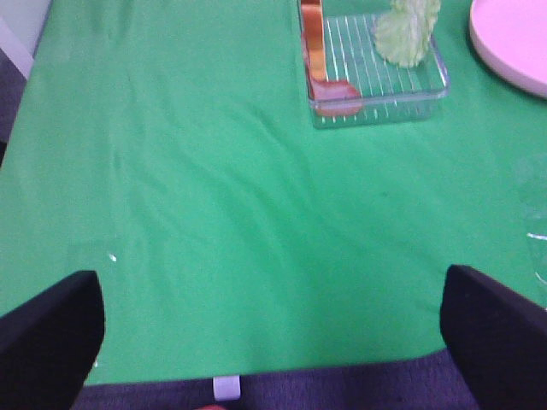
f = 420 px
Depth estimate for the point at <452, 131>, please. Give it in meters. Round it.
approximately 0.43 m
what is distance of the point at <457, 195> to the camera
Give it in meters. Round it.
approximately 0.39 m
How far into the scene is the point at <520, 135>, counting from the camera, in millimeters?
approximately 418 mm
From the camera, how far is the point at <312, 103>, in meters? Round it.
approximately 0.41 m
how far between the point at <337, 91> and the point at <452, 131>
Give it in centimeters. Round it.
approximately 12 cm
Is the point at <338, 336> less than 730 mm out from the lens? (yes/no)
yes
